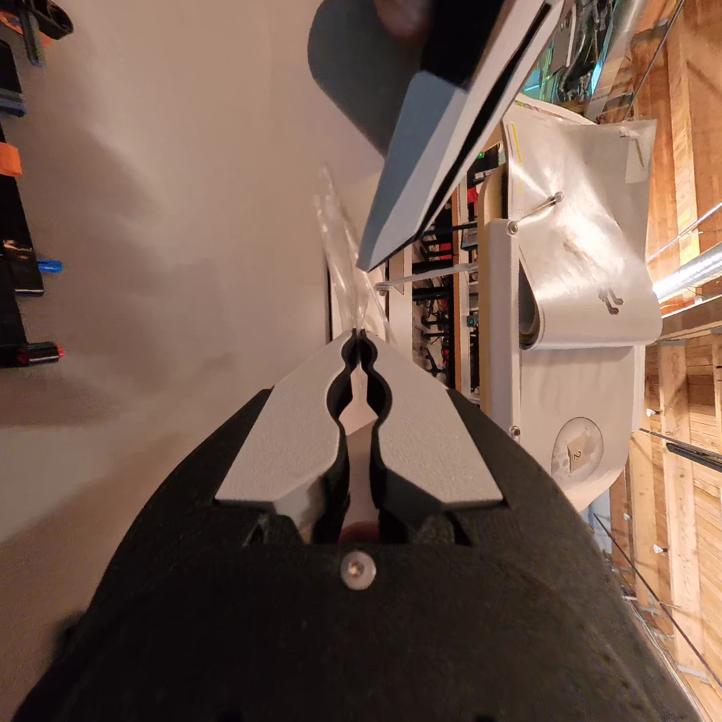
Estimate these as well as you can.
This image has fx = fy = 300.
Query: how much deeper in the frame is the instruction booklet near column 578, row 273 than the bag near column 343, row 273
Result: 15.2 cm
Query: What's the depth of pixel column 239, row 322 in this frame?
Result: 20.9 cm
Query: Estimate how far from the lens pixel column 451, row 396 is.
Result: 9.2 cm
